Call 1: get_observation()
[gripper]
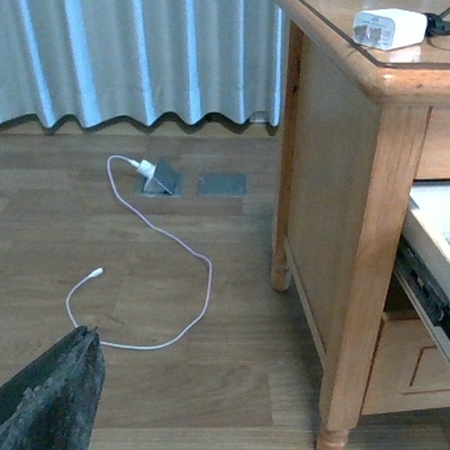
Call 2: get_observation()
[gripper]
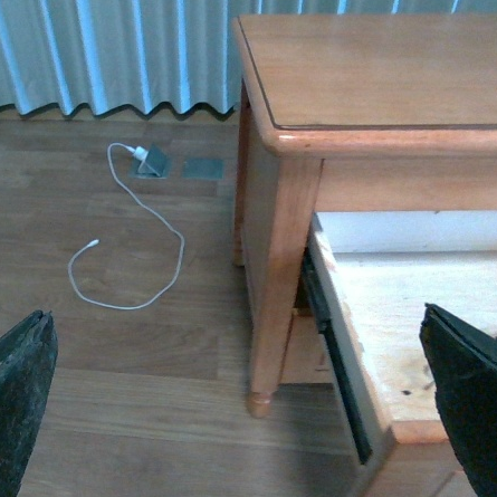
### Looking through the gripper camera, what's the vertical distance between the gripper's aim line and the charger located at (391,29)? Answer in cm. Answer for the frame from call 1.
1.4cm up.

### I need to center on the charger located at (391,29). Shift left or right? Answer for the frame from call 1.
Right.

